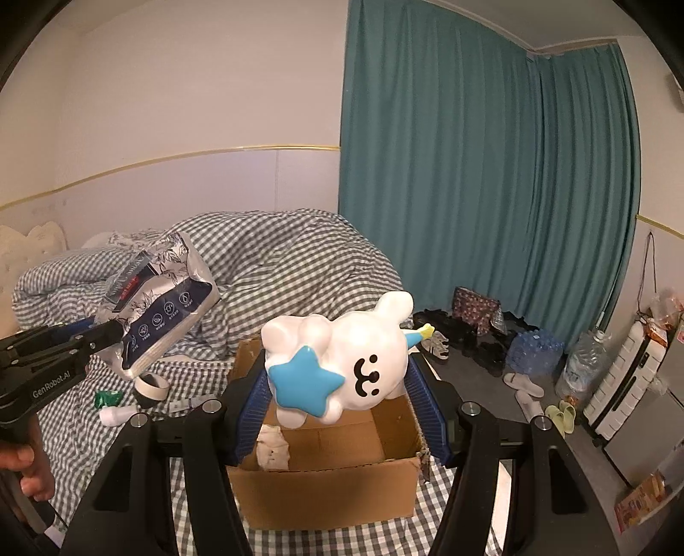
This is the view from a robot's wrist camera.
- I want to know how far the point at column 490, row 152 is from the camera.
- Looks like 144.2 cm.
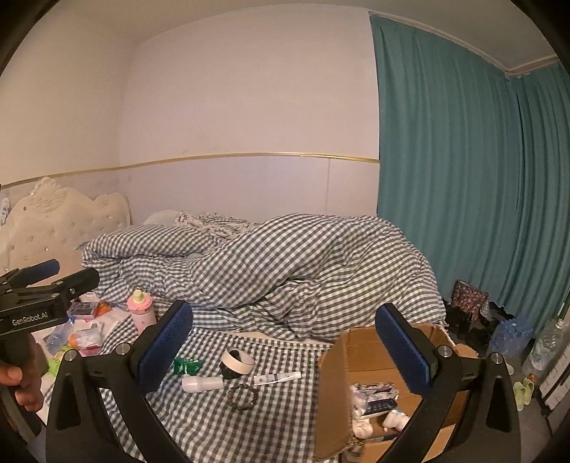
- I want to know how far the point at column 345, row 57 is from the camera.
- Looks like 106.7 cm.
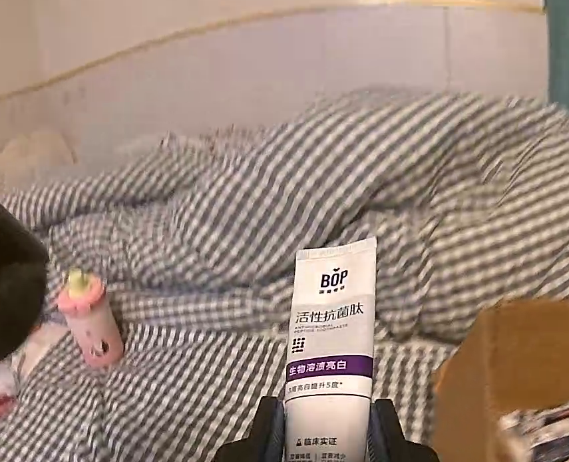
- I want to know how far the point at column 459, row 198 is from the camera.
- Looks like 51.2 cm.
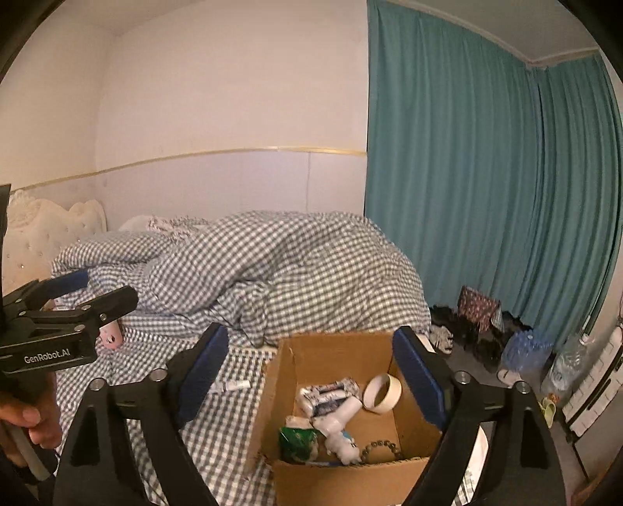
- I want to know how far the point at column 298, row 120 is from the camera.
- Looks like 121.0 cm.
